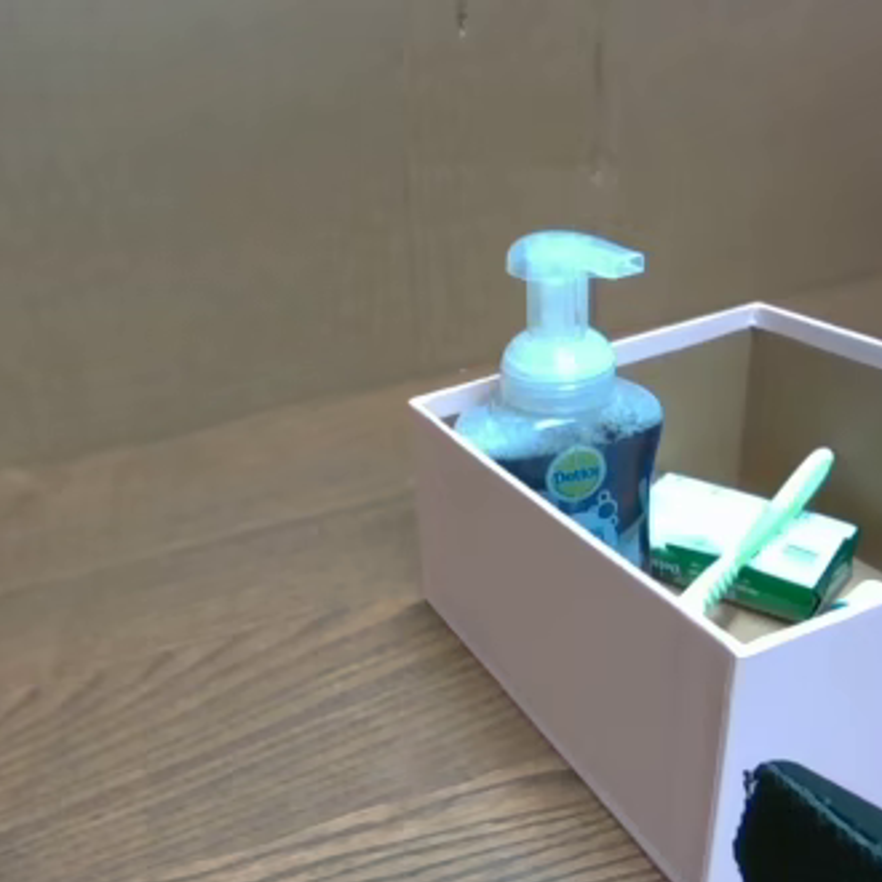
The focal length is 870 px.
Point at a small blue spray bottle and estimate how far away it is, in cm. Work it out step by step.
Position in the image: (565, 426)
Opposite edges: (499, 388), (659, 405)
Apparent size = √((659 - 499)² + (405 - 388)²) = 161 px
Physical size ≈ 6.5 cm
Depth = focal length · physical size / apparent size = 870 · 6.5 / 161 = 35.1 cm
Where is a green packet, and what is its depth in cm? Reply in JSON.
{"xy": [795, 573], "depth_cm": 35.3}
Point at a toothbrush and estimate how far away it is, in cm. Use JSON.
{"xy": [712, 583], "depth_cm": 34.6}
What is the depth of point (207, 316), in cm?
59.2
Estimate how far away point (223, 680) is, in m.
0.38
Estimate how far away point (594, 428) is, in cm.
32.6
